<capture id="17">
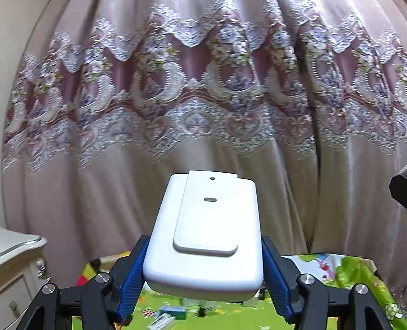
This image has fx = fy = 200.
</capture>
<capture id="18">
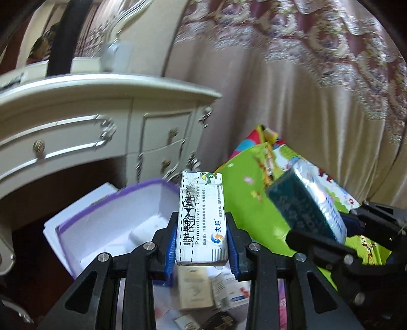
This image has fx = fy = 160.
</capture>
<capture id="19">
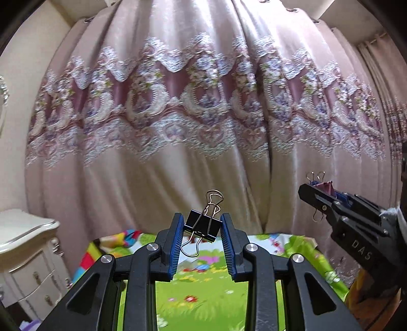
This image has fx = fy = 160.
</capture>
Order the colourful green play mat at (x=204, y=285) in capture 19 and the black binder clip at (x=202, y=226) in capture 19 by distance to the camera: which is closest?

The black binder clip is closer to the camera.

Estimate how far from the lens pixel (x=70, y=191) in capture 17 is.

That's 65.3 centimeters.

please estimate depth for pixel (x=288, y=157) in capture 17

Its depth is about 65.7 centimeters.

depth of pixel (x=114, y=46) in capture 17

Looks like 67.1 centimeters.

